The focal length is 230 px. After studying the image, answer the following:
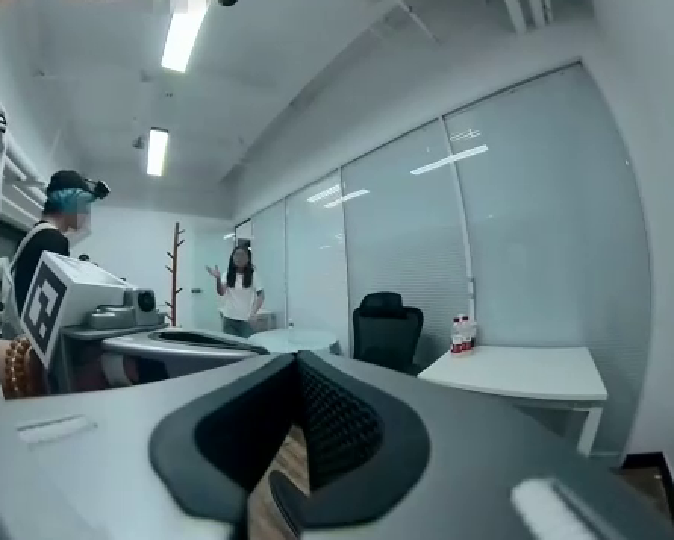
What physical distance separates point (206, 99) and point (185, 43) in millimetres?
1275

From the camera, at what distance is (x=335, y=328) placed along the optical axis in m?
2.264

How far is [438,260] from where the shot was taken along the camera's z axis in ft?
5.109

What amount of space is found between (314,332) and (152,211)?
11.596 feet

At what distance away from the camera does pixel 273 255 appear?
3.102 metres

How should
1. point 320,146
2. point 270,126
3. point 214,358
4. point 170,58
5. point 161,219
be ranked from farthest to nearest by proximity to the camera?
1. point 161,219
2. point 270,126
3. point 320,146
4. point 170,58
5. point 214,358

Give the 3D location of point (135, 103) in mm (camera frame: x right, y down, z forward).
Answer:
(-2270, -1882, 1612)

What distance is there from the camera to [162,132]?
1.693m

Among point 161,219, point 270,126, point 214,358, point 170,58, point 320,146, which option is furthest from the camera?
point 161,219

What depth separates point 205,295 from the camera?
379.5 cm

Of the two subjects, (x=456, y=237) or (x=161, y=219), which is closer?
(x=456, y=237)

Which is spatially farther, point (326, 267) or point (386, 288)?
point (326, 267)

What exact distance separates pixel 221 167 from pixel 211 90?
184.7 centimetres

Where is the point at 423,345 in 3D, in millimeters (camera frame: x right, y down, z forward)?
(632, 548, 1635)

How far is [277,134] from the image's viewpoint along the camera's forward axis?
9.773ft

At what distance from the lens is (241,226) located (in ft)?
12.944

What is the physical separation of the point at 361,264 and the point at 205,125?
2.684m

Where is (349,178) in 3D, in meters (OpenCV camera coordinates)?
(0.131, -0.880, 2.113)

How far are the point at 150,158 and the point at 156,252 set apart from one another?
1.812 meters

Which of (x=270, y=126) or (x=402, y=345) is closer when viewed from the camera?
(x=402, y=345)

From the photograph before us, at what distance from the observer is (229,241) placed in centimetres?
414.2

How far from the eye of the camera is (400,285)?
1.771 m

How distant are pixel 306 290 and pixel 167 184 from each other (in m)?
3.313
